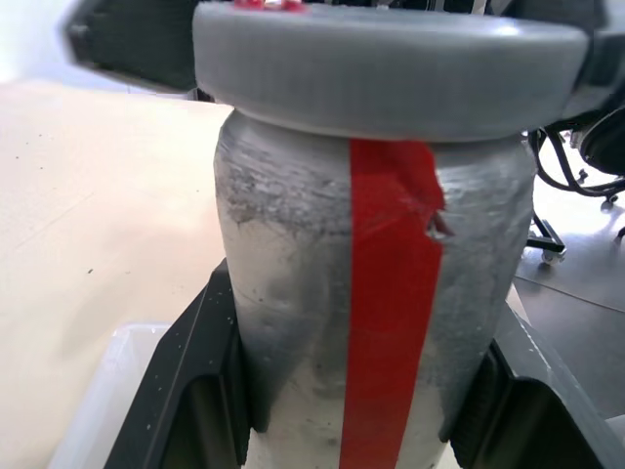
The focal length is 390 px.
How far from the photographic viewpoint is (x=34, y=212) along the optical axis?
35.8 cm

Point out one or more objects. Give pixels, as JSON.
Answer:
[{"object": "red strip", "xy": [391, 314]}]

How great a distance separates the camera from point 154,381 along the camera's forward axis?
0.057 meters

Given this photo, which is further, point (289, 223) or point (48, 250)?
point (48, 250)

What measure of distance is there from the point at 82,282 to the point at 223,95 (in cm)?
28.0

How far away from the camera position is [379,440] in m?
0.063

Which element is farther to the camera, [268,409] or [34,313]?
[34,313]

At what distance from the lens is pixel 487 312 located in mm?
56

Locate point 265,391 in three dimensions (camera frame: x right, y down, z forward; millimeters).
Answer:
(-8, 26, 64)

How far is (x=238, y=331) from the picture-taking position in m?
0.064

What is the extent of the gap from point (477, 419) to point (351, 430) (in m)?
0.021

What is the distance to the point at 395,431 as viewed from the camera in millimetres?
62

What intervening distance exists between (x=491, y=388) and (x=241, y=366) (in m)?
0.040

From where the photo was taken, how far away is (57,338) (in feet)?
0.773

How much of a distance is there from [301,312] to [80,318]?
252mm

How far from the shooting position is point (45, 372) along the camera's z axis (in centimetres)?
21.4

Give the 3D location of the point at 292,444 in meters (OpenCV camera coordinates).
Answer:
(-0.004, 0.036, 0.067)
